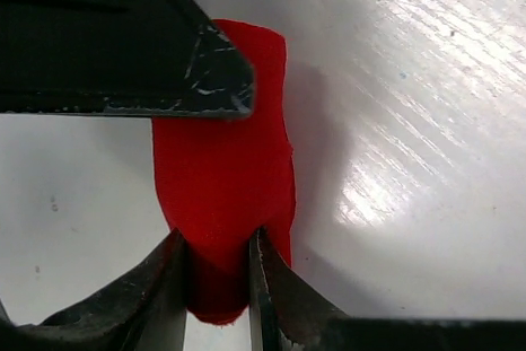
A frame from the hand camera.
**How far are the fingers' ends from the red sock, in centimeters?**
about 3.3 centimetres

